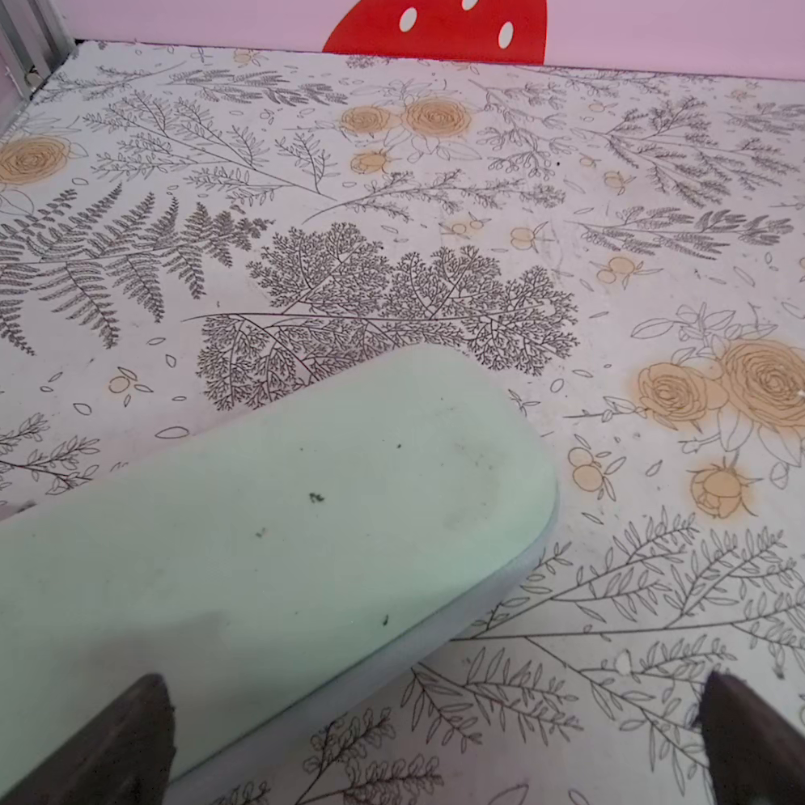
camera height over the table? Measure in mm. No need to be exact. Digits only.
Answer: 167
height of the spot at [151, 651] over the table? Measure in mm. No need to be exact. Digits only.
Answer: 41
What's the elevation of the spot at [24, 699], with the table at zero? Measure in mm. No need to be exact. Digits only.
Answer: 40
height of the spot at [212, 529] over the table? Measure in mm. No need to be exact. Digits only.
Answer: 45
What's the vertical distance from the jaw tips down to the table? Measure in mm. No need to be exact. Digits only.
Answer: 61
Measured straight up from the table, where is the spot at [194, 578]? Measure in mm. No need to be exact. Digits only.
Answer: 44
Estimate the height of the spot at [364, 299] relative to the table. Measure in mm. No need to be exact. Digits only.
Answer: 0
